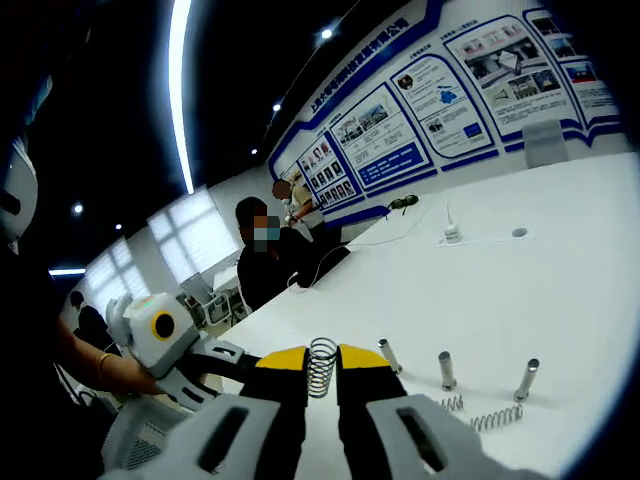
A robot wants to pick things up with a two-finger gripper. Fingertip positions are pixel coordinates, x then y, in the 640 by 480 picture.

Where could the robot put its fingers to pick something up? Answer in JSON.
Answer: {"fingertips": [[426, 369], [470, 372]]}

